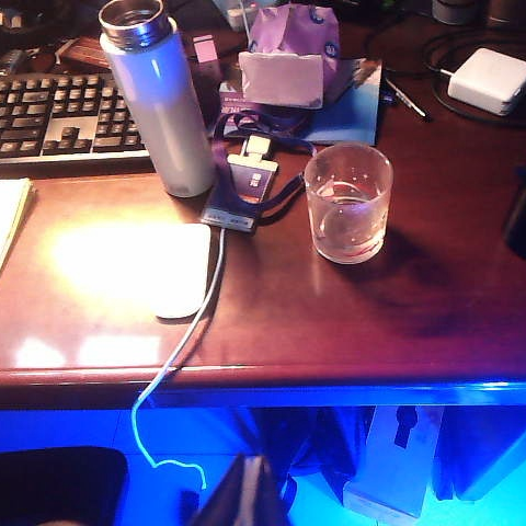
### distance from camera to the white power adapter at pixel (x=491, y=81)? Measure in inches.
23.5 inches from the camera.

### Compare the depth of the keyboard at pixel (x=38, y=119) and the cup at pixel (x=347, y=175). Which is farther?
That's the keyboard.

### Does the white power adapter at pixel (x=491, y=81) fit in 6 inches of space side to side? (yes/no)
yes

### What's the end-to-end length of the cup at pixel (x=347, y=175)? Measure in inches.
Around 4.5 inches, longest side.

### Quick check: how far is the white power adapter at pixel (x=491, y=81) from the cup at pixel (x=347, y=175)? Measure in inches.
9.9 inches

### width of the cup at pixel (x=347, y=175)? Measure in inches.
I'd put it at 2.8 inches.

